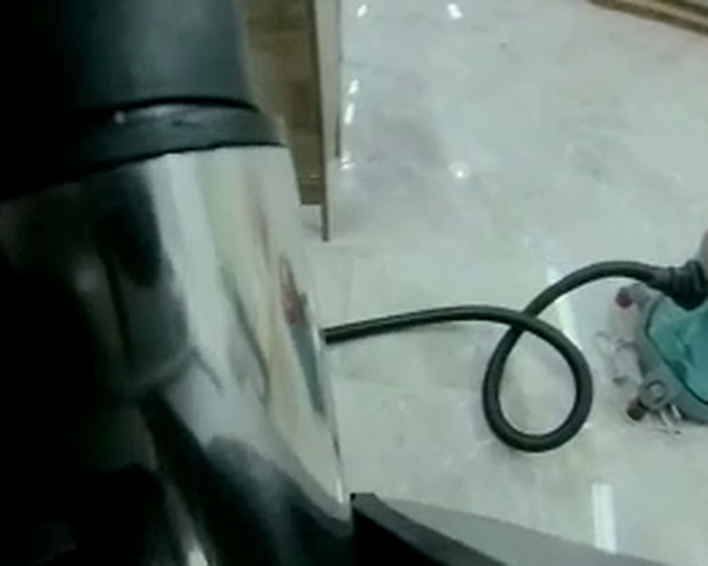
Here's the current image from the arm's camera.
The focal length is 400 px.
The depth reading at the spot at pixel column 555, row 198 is 1285mm.
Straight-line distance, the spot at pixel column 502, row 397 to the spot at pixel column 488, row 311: 190mm.
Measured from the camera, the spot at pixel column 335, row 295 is 1017mm away.
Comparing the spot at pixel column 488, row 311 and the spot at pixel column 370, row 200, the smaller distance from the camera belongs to the spot at pixel column 488, row 311.
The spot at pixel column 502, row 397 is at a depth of 863mm.
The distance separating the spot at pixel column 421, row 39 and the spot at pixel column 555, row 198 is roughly 1371mm.
